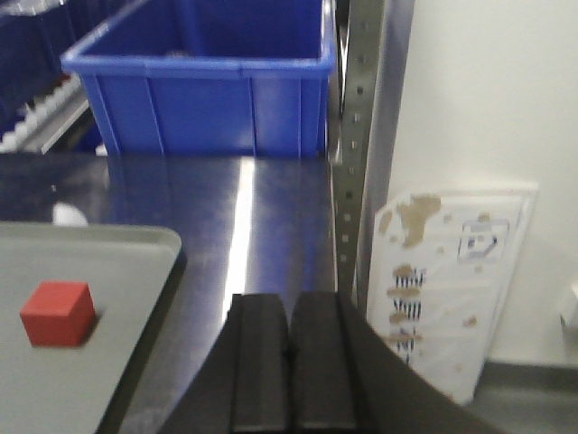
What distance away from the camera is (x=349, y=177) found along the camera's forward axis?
76.4 cm

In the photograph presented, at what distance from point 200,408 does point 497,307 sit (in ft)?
3.434

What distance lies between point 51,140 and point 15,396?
18.98 inches

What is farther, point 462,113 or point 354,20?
point 462,113

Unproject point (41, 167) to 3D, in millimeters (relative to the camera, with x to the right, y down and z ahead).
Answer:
(-328, -45, 602)

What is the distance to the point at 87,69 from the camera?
1.858ft

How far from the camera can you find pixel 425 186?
33.91 inches

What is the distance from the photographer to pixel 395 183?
2.827ft

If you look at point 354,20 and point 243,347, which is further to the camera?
point 354,20

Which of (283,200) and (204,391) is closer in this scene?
(204,391)

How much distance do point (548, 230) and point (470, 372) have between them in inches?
15.88

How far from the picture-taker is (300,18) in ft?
3.054

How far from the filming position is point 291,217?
1.621 feet

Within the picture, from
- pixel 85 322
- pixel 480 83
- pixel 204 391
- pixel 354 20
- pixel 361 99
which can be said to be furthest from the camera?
pixel 480 83

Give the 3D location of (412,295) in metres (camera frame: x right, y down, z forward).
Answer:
(0.268, 0.203, 0.968)

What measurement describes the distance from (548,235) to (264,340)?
973 mm

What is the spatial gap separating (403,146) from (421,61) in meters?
0.152

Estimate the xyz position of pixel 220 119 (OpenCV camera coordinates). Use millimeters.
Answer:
(-92, -112, 613)

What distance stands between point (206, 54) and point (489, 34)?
57.3cm

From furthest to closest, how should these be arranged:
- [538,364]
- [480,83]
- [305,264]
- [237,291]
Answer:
[538,364]
[480,83]
[305,264]
[237,291]

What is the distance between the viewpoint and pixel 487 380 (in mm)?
1135

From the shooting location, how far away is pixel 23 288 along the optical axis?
1.288ft

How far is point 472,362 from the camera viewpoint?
3.500ft
